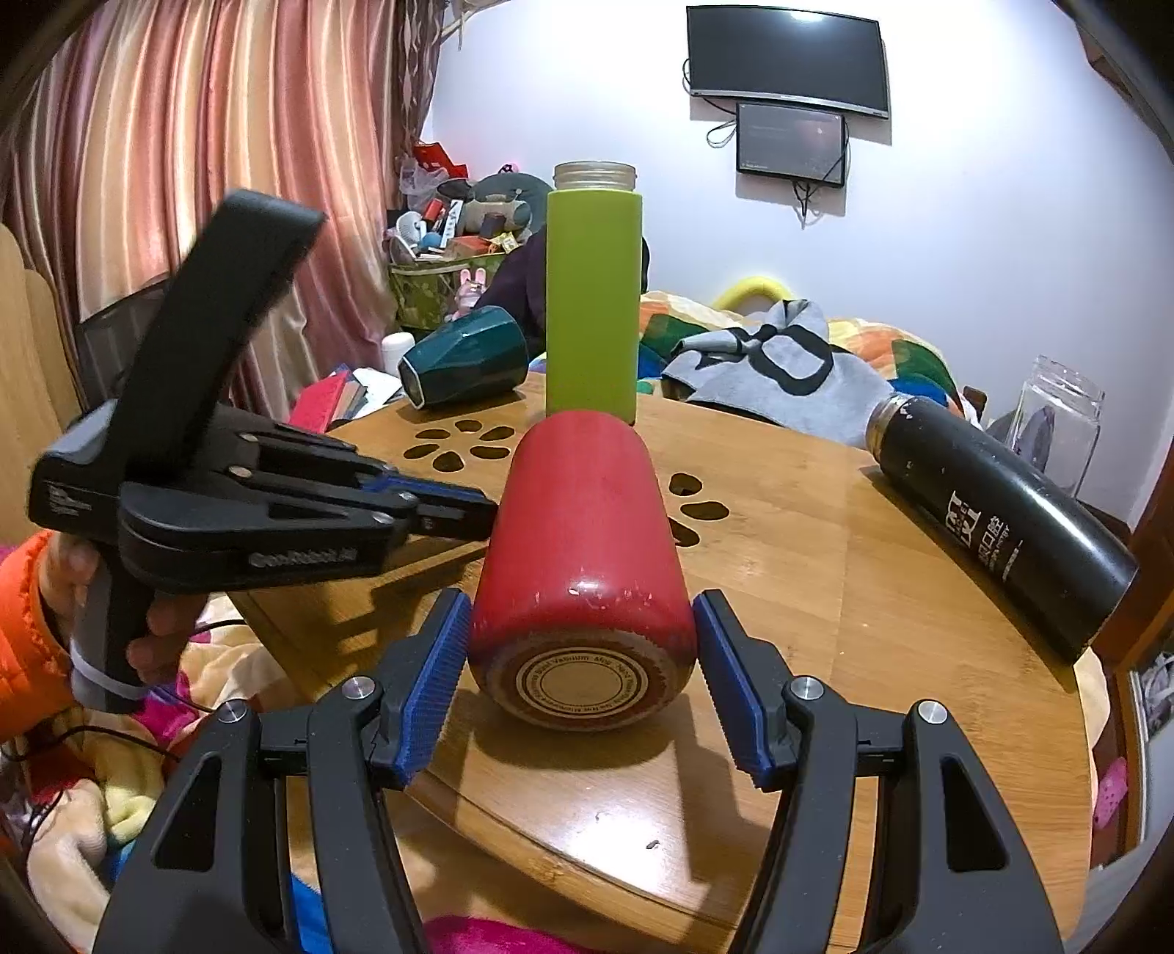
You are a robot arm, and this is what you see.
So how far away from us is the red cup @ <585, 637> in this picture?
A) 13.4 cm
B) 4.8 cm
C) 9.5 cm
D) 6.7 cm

C)

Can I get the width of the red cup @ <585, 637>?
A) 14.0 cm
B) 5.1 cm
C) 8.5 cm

B)

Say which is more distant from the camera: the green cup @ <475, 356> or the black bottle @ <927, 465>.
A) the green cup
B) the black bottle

A)

